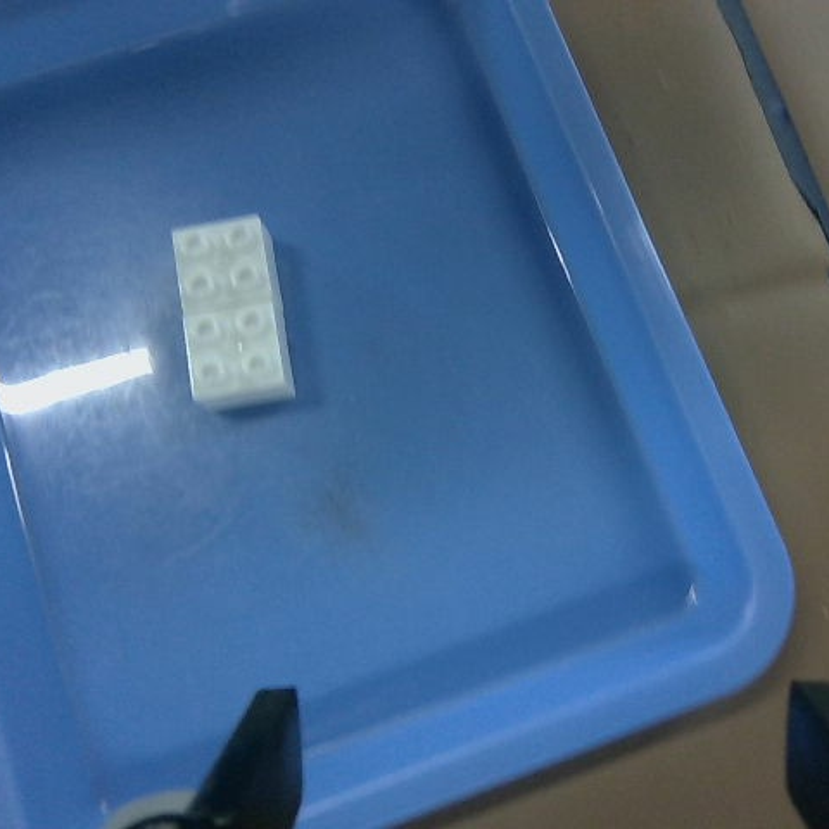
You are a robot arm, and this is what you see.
The actual distance between the white block at (237, 344) and the tray at (498, 539) is close to twelve centimetres.
Measured along its longest side, the white block is about seven centimetres.
